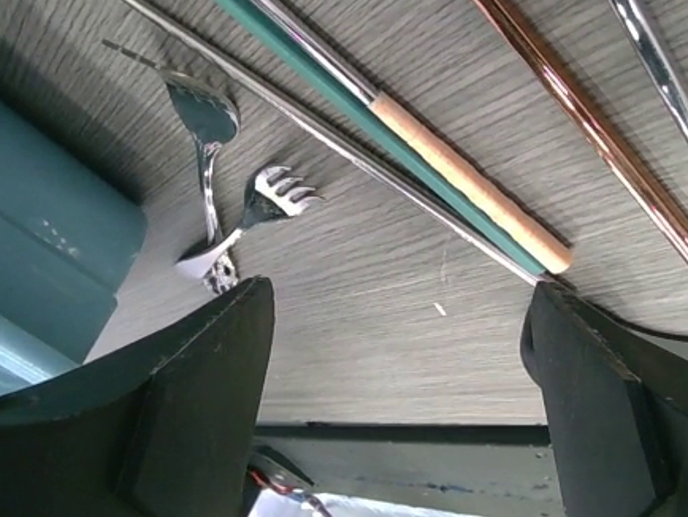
Query: How much further from the camera does point 100,230 appear to be than point 22,343? Roughly is fine. Say it as you would aloud.
Result: fifty-four millimetres
Query: Checking: how far is point 184,283 from my camera right now? Roughly is fine. Say it as you would aloud.
Result: three hundred fifty-eight millimetres
Query: Taking depth into account, what's the distance between point 86,317 and point 143,252? Roughly is fine. Say it as you would aloud.
Result: one hundred seventeen millimetres
Query: hey which is further back, point 552,116 or point 143,252
Result: point 143,252
